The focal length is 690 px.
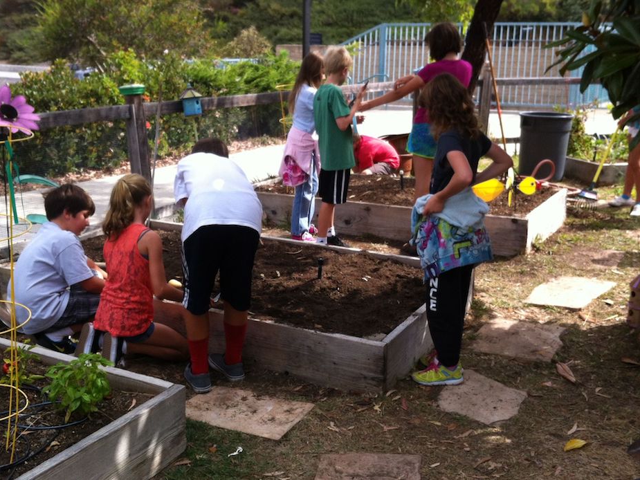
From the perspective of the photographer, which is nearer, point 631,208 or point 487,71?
point 631,208

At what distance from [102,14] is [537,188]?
13875 mm

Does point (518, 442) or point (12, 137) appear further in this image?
point (12, 137)

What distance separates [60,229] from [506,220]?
345 centimetres

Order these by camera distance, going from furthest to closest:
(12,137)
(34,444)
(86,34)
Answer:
1. (86,34)
2. (12,137)
3. (34,444)

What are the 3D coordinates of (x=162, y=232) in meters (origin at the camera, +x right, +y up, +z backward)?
(-1.24, 0.06, -5.39)

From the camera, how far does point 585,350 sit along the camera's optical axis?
3938mm

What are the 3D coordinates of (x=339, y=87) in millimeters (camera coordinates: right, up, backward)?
(145, 1156, -5213)

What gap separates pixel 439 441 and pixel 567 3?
26.3 m

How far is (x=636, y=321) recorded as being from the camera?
4.03 metres

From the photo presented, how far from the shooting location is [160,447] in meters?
2.75

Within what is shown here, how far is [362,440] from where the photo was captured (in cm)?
304

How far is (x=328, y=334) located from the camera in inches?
136

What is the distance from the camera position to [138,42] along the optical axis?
1765 centimetres

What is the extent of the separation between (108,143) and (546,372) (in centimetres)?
498

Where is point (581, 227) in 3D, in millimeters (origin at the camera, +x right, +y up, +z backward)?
(2396, 118, -6404)

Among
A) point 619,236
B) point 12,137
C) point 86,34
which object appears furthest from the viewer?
point 86,34

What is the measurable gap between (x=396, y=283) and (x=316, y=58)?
2033 millimetres

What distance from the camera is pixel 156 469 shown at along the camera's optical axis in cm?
274

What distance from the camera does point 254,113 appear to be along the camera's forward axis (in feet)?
30.9

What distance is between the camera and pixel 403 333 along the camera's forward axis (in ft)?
11.5

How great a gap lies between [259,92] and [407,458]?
29.4 feet
